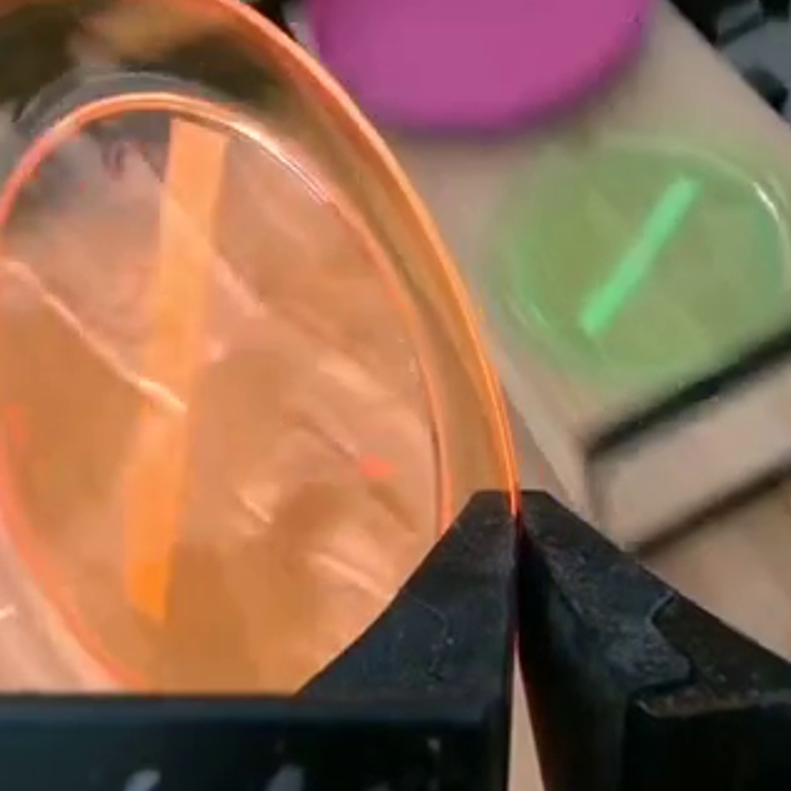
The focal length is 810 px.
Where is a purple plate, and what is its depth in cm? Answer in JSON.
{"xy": [470, 31], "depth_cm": 44.7}
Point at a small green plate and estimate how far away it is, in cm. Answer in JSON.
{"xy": [652, 265], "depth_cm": 39.6}
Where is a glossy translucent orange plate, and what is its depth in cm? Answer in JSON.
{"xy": [165, 288], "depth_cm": 14.6}
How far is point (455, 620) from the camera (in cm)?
7.0
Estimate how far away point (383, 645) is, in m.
0.066
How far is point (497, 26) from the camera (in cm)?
44.5
